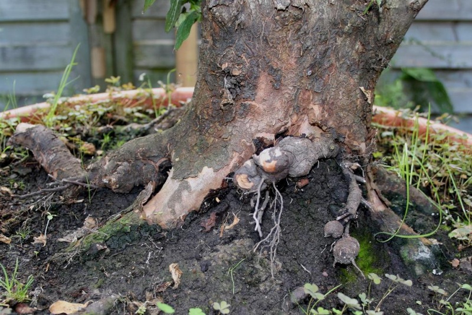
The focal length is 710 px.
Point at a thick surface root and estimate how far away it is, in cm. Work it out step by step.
Position in the image: (182, 196)
Edges: (146, 219), (230, 166)
Span in the image = √((230 − 146)² + (219 − 166)²) = 99 px
True span ≈ 8.8 cm
Depth = focal length × true span ÷ span in the image = 710 × 8.8 ÷ 99 = 63.1 cm
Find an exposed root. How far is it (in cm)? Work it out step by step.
Position in the image: (274, 230)
Edges: (272, 276), (275, 183)
Span in the image = √((275 − 272)² + (276 − 183)²) = 93 px
True span ≈ 7.8 cm
Depth = focal length × true span ÷ span in the image = 710 × 7.8 ÷ 93 = 59.5 cm
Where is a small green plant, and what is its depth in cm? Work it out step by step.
Position in the image: (61, 90)
Edges: (46, 126), (79, 44)
Span in the image = √((79 − 46)² + (126 − 44)²) = 88 px
True span ≈ 10.0 cm
Depth = focal length × true span ÷ span in the image = 710 × 10.0 ÷ 88 = 80.7 cm
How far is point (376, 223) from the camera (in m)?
0.642
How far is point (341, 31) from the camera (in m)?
0.604
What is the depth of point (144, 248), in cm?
60.7
